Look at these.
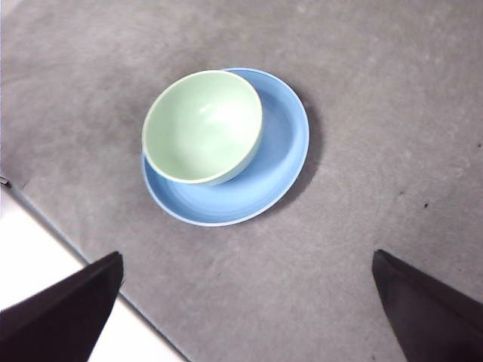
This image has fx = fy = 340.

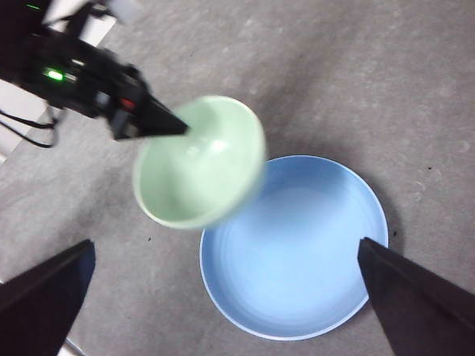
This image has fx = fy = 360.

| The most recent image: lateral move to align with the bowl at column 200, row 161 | 1.2 inches left |
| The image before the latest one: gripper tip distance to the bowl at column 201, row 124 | 12.4 inches |
